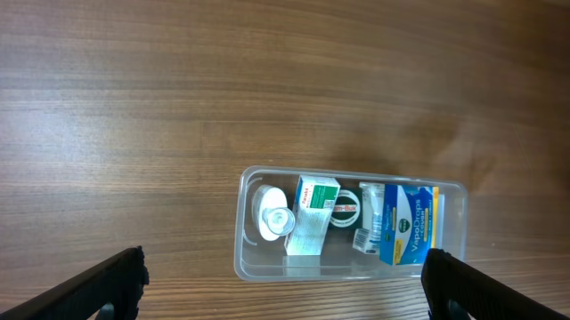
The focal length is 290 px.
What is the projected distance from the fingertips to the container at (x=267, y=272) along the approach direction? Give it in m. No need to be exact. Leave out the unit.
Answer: 0.24
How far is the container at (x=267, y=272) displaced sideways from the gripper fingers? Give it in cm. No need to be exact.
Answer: left: 3
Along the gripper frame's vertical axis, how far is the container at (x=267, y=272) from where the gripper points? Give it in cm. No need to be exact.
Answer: down: 27
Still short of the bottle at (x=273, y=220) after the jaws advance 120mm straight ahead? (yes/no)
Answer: yes
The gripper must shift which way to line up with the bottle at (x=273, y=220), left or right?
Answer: left
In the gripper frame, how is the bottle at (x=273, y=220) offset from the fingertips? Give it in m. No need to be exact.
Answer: left: 0.01, down: 0.14 and forward: 0.21
